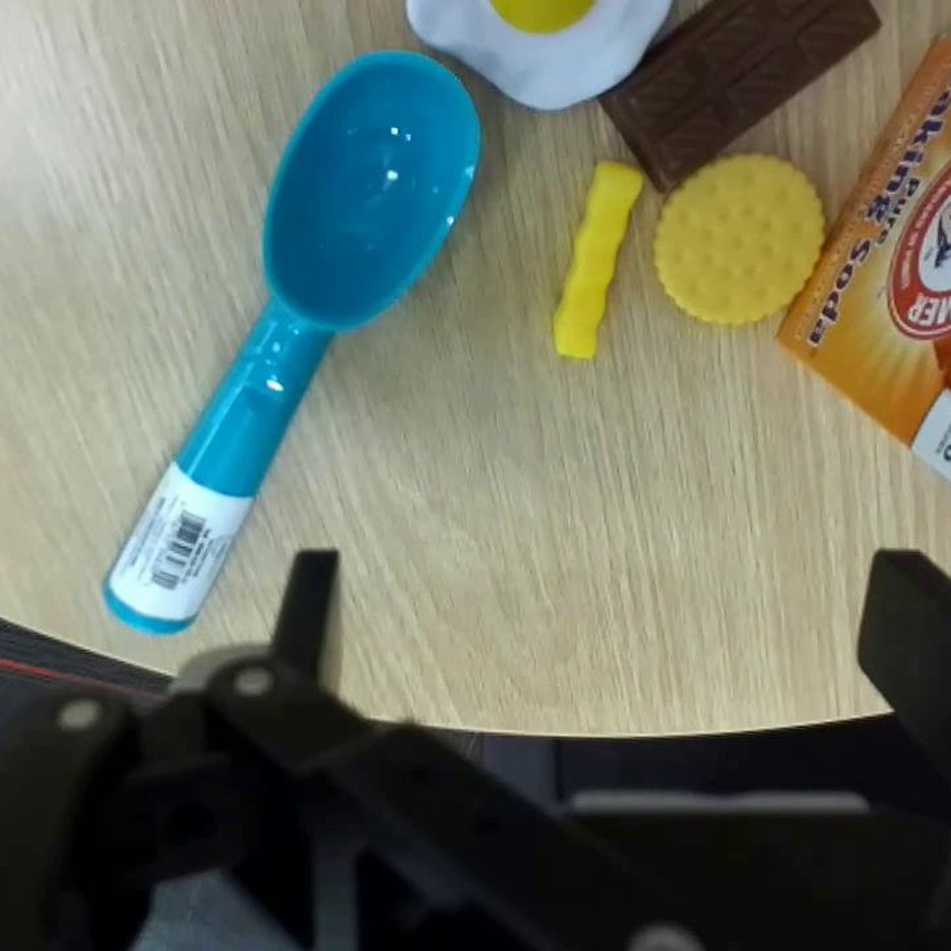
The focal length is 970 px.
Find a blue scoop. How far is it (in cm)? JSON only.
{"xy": [370, 184], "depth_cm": 25.3}
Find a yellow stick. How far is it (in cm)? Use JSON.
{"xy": [597, 262], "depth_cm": 26.9}
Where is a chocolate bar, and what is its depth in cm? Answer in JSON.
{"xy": [735, 78], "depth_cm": 25.4}
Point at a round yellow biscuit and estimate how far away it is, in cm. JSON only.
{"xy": [740, 239], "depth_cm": 27.2}
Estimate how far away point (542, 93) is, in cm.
25.5
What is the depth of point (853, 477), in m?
0.307
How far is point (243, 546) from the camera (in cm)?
31.1
